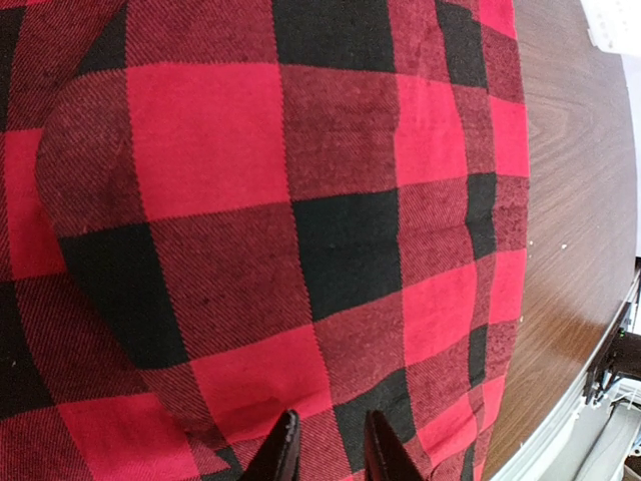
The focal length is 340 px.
further back: the surface at (419, 169) or the surface at (95, 380)	surface at (419, 169)
farther one between the surface at (106, 226) and the surface at (445, 285)	surface at (445, 285)
depth excess of the surface at (564, 464) over the surface at (148, 133) (cm)	30.6
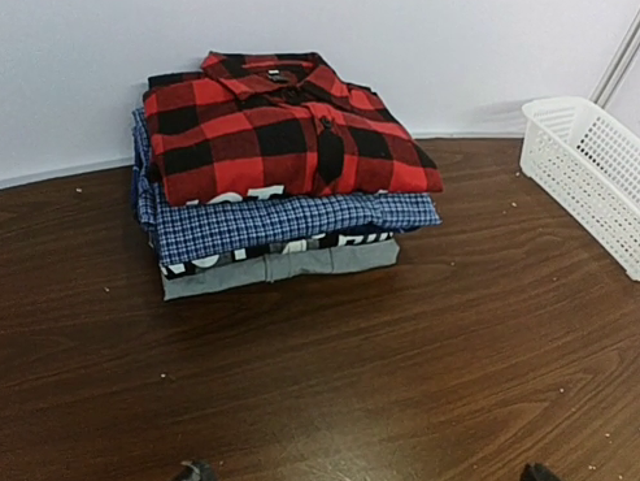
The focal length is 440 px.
further back: the surface at (630, 5) or the surface at (39, 89)	surface at (630, 5)
farther one between the surface at (233, 269) and the surface at (149, 369)	surface at (233, 269)
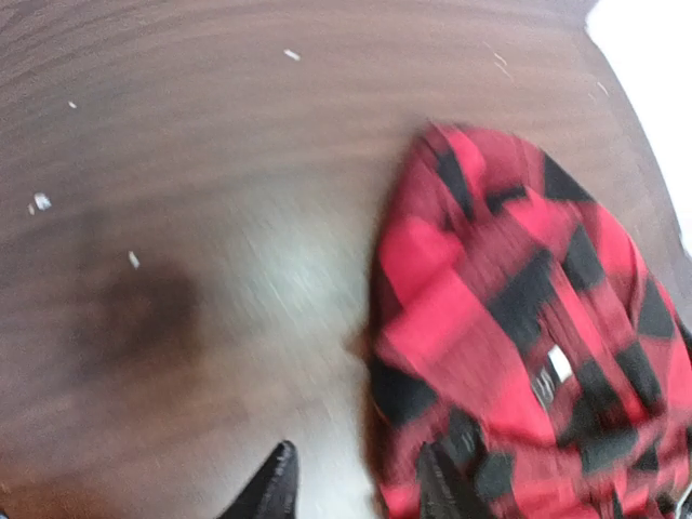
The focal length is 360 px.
further back: the surface at (121, 464) or the surface at (633, 260)	surface at (633, 260)
farther one between the surface at (650, 116) and the surface at (462, 453)	surface at (650, 116)
